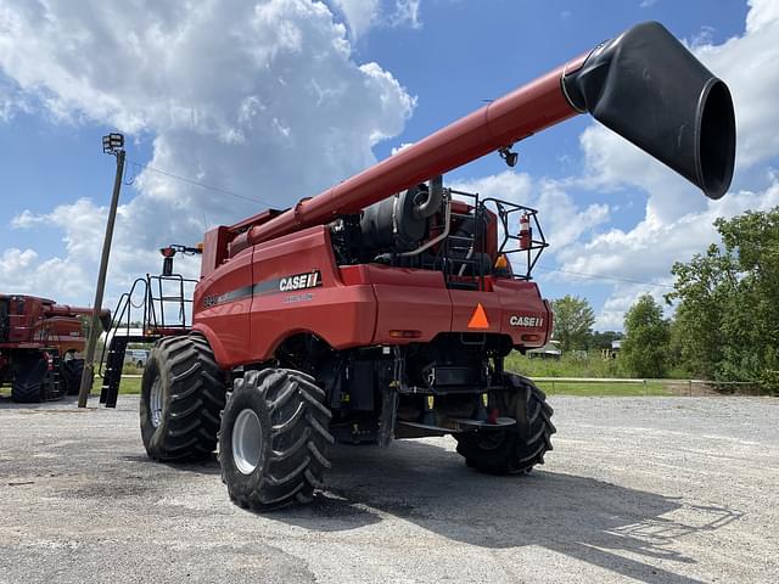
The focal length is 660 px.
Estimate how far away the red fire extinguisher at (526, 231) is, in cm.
689.8
